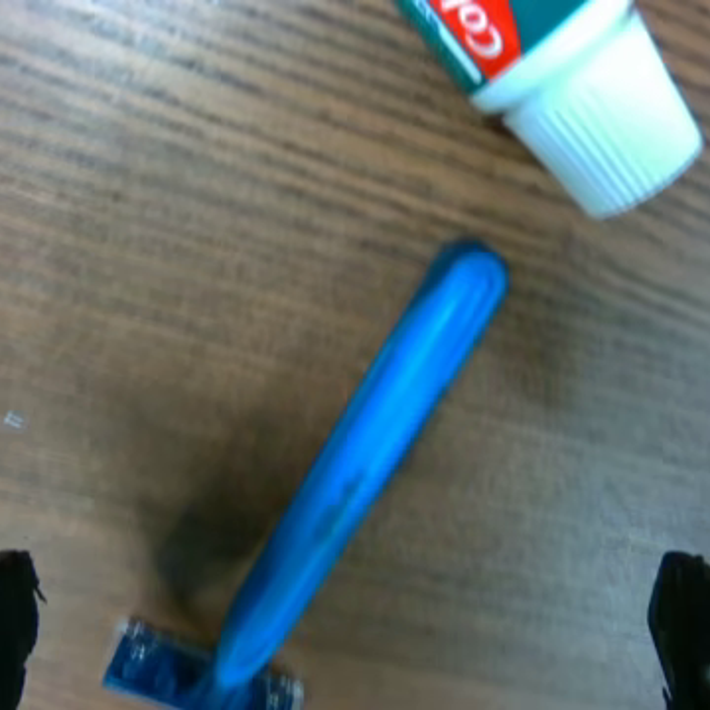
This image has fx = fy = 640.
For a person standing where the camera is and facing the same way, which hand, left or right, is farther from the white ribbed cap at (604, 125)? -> Left.
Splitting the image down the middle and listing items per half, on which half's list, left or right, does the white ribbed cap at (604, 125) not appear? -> Left.
